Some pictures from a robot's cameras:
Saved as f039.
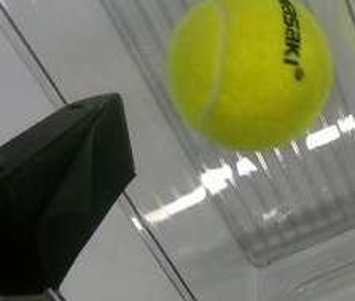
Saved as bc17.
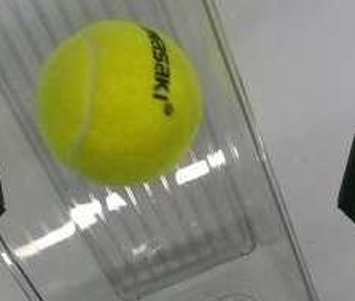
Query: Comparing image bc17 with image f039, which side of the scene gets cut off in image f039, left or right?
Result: right
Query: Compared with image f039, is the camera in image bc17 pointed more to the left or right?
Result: right
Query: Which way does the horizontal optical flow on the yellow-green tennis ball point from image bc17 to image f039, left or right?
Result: right
